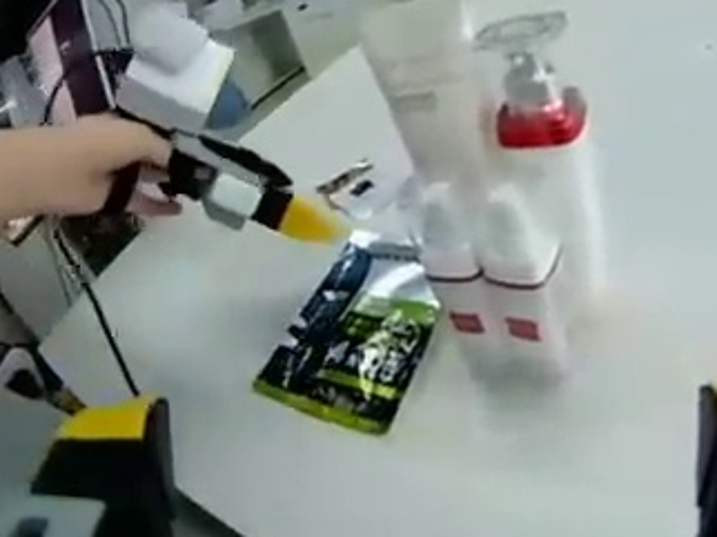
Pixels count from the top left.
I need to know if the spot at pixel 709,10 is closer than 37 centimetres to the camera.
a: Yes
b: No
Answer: b
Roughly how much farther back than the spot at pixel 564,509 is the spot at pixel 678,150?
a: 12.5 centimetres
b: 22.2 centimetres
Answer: a
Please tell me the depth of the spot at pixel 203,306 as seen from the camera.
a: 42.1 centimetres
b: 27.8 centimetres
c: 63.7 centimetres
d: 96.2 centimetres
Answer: a
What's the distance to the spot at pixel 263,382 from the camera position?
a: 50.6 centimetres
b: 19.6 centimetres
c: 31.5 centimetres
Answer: c
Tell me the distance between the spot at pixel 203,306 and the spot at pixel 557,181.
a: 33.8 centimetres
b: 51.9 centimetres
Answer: a
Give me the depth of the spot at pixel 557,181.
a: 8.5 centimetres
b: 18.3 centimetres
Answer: b
